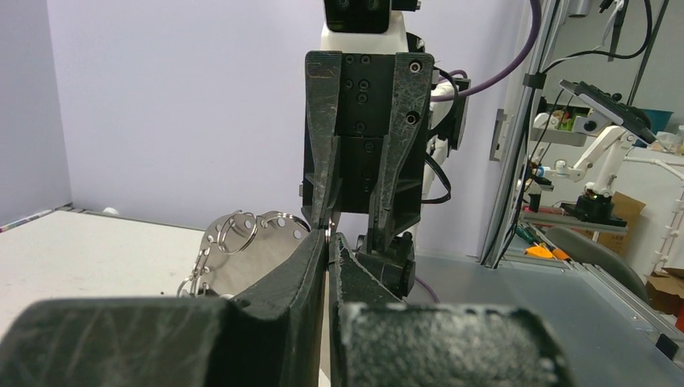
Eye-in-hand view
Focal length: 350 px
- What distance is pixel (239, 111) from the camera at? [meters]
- About 0.777m.
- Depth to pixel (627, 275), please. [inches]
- About 31.8in.
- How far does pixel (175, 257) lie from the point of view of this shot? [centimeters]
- About 66.9cm.
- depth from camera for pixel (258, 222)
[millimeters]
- About 179mm.
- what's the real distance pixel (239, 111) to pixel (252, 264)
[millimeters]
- About 664mm.
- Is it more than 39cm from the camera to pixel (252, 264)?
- No.
